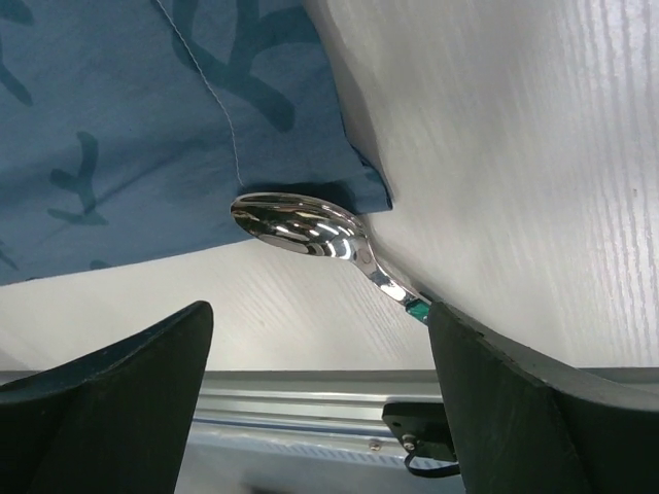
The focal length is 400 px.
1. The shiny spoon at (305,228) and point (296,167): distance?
approximately 0.026 metres
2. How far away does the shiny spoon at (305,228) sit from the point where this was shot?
approximately 0.171 metres
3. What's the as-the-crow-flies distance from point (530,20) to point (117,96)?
approximately 0.149 metres
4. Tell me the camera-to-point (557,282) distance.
approximately 0.171 metres
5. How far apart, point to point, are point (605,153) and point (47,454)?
approximately 0.160 metres
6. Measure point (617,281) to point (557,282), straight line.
approximately 0.022 metres
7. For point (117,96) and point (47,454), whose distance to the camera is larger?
point (117,96)
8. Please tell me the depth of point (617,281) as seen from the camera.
approximately 0.162 metres
